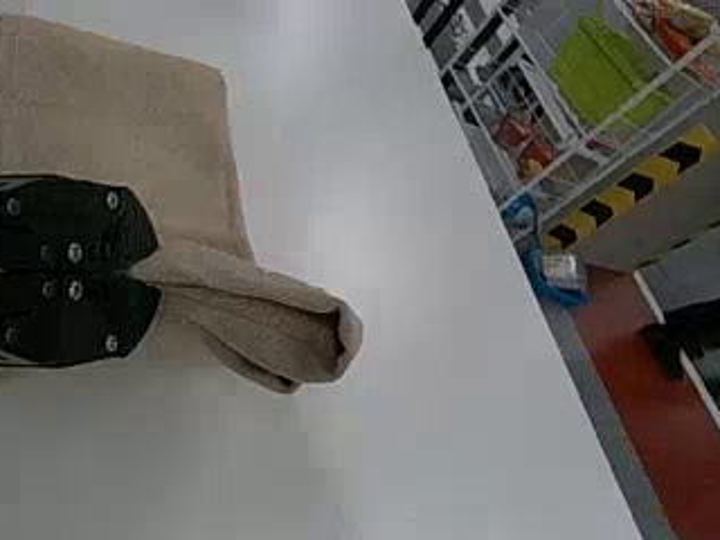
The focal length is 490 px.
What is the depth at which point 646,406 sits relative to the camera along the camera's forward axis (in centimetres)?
220.6

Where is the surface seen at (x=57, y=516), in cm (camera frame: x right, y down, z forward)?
(-14.0, 11.4, 21.5)

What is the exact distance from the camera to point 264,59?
1.717ft

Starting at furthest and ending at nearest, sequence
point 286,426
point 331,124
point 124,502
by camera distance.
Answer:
point 331,124 > point 286,426 > point 124,502

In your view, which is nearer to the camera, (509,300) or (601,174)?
(509,300)

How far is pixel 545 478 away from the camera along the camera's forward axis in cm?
42.1

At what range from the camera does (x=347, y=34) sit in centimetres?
66.6

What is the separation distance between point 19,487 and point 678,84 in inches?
75.38

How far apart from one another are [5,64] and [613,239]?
2.646 metres

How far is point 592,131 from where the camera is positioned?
59.79 inches

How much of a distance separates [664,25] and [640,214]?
1.096 m

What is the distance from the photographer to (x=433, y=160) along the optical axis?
1.991 ft

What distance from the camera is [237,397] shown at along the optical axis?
0.994 feet

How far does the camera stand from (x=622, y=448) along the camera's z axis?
76.19 inches

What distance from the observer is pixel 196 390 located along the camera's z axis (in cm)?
29.0

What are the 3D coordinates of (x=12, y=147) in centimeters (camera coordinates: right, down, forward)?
(-22.3, -7.9, 29.5)

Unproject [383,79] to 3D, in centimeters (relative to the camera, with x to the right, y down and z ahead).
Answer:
(3.0, -25.3, 65.1)

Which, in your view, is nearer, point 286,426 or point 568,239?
point 286,426

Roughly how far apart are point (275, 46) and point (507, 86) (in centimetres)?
219.6

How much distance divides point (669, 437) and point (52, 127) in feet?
8.287

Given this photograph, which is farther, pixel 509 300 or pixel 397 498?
pixel 509 300

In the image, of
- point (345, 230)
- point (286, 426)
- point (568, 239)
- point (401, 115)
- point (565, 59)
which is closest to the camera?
point (286, 426)

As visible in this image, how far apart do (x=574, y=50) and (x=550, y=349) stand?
1473mm
